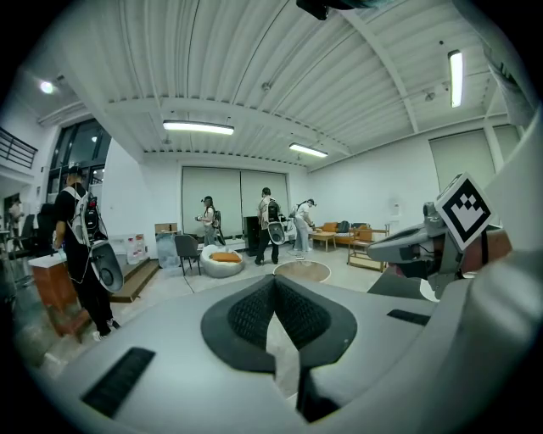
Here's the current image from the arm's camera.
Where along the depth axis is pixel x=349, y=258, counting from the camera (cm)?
216.3 cm
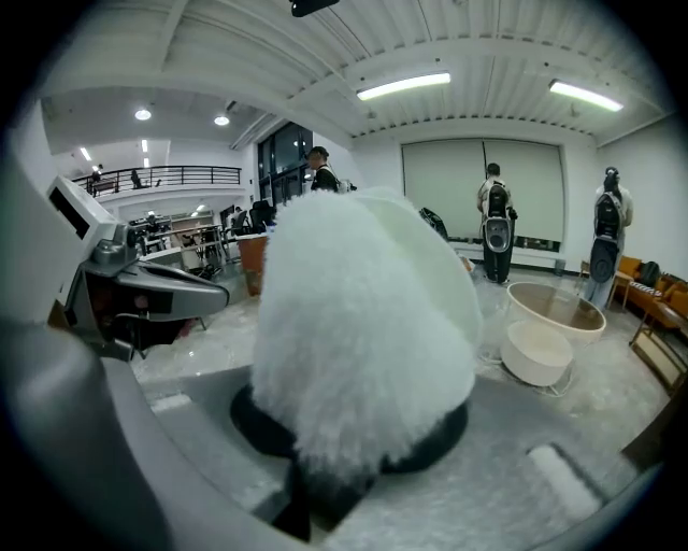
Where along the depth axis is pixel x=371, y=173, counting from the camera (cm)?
340.9 cm
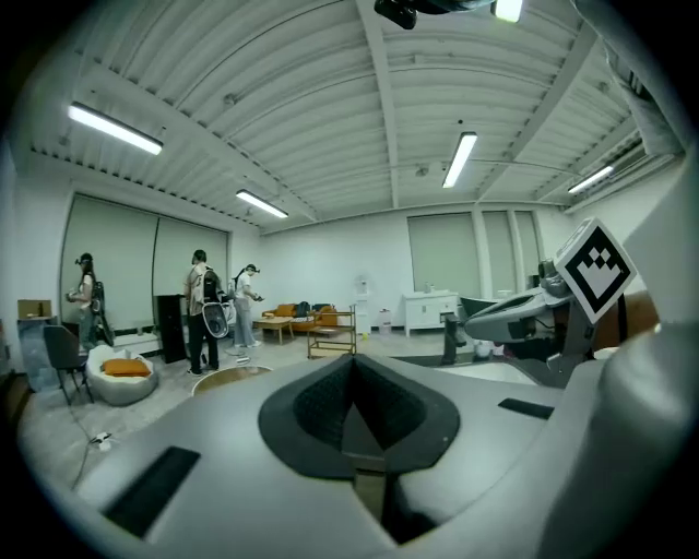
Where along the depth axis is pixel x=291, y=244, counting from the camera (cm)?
420.5 cm
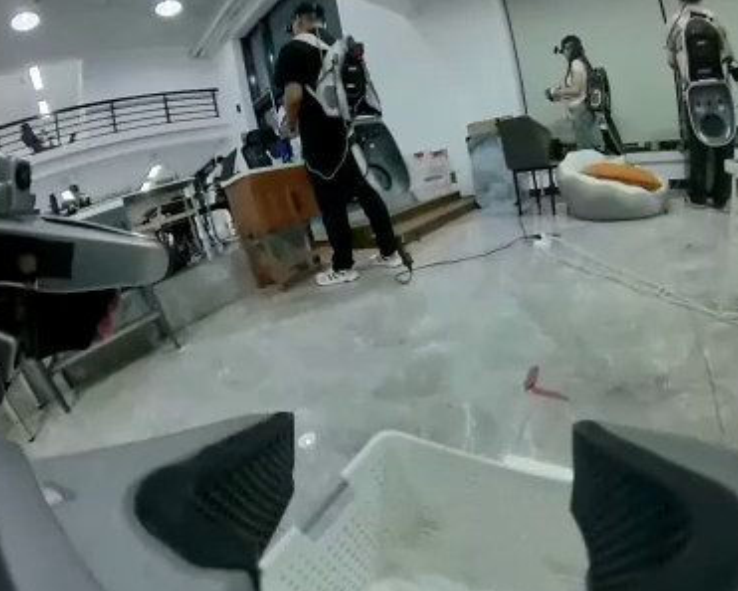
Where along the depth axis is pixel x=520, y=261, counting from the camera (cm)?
137.8 cm
